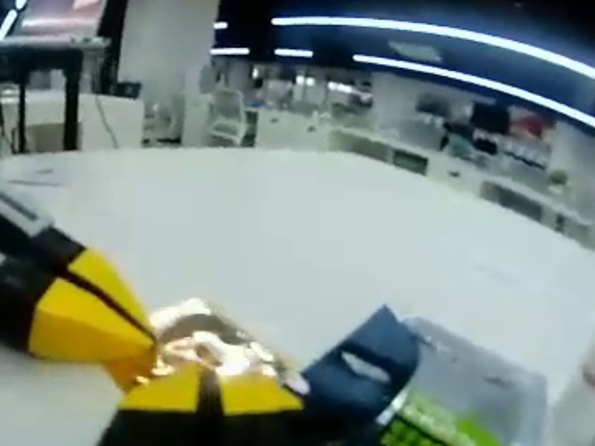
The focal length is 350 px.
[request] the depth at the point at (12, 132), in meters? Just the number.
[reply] 1.217
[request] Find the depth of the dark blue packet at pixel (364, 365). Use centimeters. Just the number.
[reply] 15.1
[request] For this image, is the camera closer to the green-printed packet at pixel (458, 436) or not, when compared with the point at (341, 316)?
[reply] yes
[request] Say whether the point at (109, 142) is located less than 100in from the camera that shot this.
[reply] yes
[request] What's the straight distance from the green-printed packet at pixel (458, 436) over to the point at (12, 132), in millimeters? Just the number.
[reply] 1871
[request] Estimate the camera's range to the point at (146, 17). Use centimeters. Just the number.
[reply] 360.0
